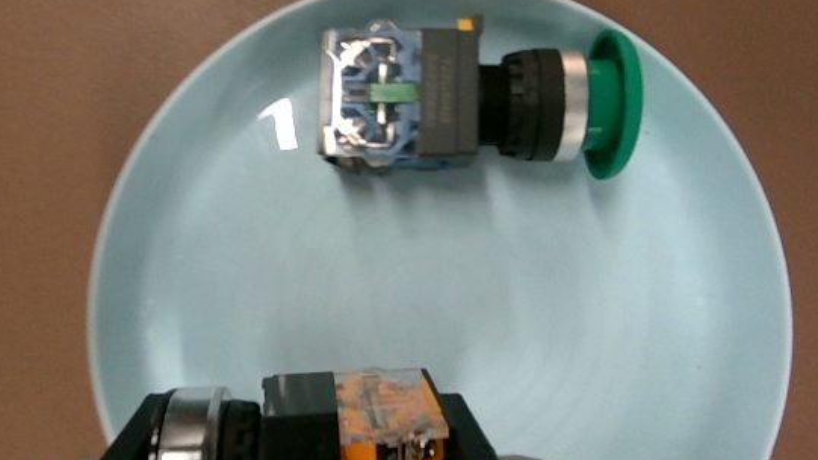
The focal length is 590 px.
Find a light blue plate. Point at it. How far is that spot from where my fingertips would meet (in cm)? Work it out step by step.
Where the fingertips would meet: at (308, 415), depth ≈ 16.4 cm
Light blue plate: at (607, 320), depth ≈ 16.8 cm
Forward = object depth − fingertip depth = 16.8 − 16.4 = 0.4 cm
Right of the fingertips ≈ 8.6 cm
Down from the fingertips ≈ -2.6 cm
Distance = √(forward² + right² + down²) = √(0.4² + 8.6² + (-2.6)²) = 9.0 cm
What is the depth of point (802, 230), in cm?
16.8
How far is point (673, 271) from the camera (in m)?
0.166
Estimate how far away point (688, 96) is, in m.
0.152
